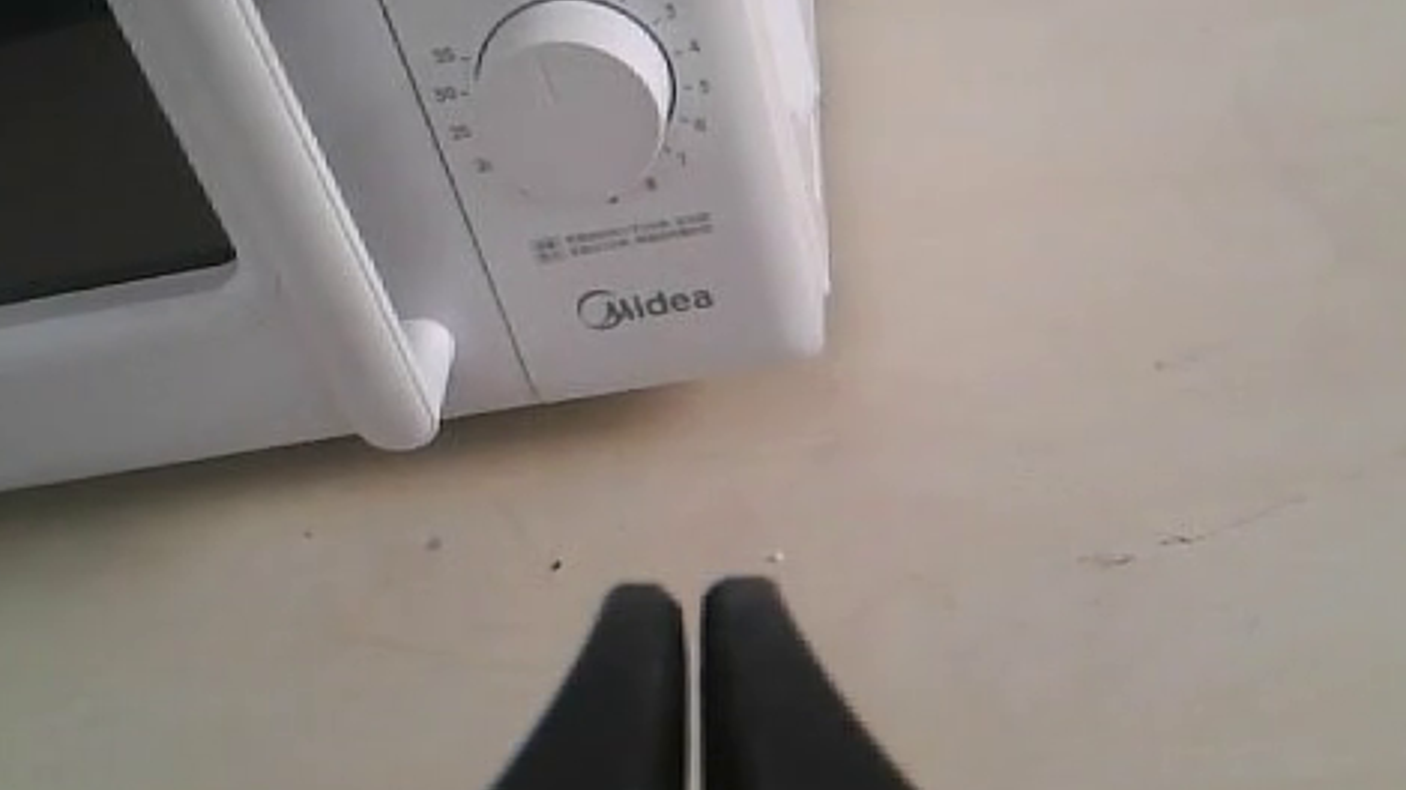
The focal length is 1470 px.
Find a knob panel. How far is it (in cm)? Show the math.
Position in the image: (566, 97)
Opposite edges: (473, 93), (670, 108)
Apparent size = √((670 − 473)² + (108 − 93)²) = 198 px
Actual size ≈ 4.4 cm
Depth = focal length × actual size / apparent size = 1470 × 4.4 / 198 = 32.7 cm
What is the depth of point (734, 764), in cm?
9.0
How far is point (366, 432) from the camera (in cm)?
36.7
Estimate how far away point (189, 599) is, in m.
0.399
